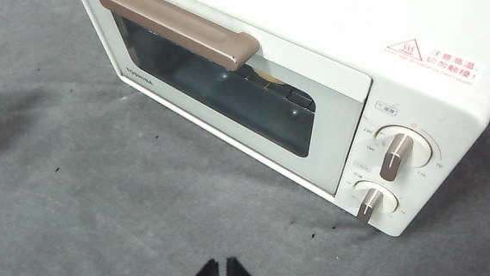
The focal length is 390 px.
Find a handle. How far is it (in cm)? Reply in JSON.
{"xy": [229, 48], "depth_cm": 26.3}
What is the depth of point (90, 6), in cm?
39.5
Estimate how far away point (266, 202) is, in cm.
41.5
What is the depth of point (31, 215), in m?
0.436
